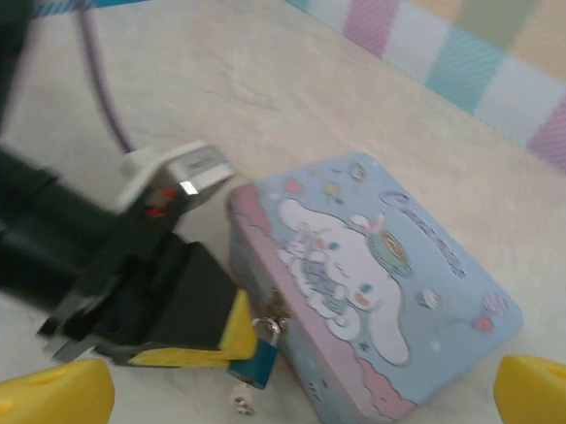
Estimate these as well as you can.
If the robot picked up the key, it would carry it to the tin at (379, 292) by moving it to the right in the frame.
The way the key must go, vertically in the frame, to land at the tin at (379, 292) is up.
